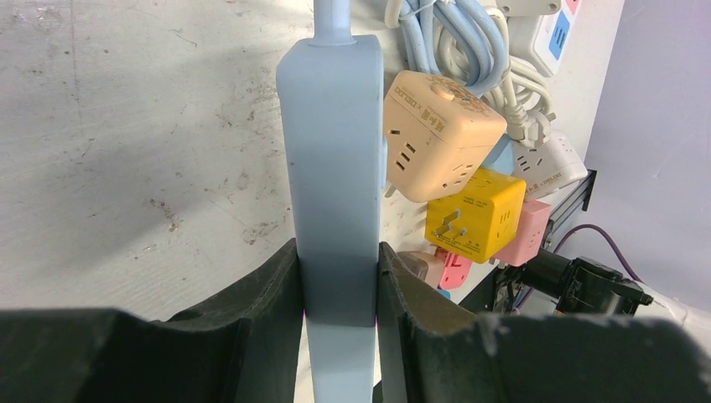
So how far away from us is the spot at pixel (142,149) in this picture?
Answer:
14.8 cm.
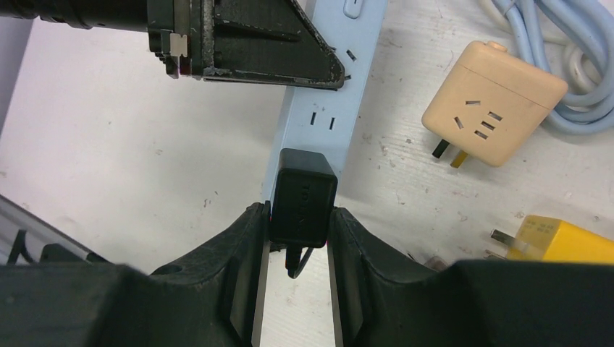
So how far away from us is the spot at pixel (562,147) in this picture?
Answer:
21.7 cm.
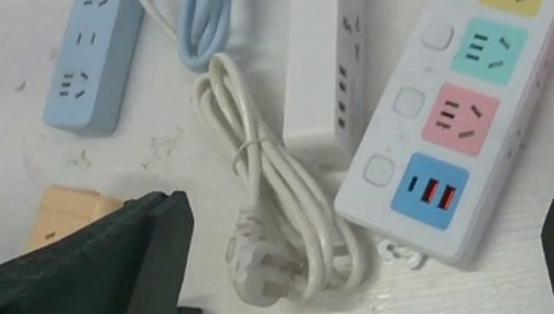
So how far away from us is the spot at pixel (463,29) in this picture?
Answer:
35.7 cm.
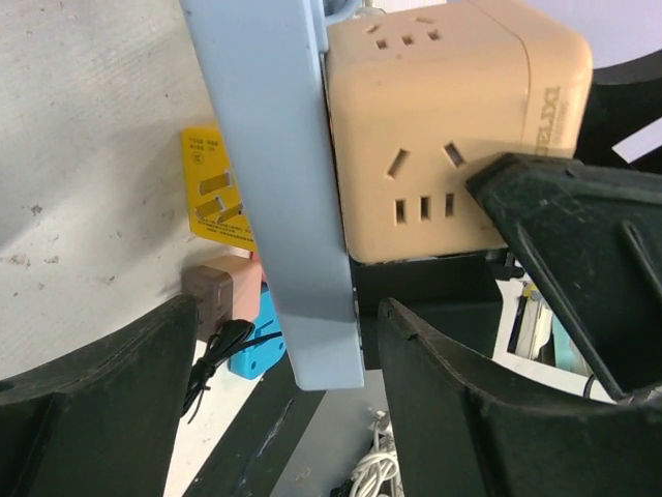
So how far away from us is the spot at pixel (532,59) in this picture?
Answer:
9.8 cm.
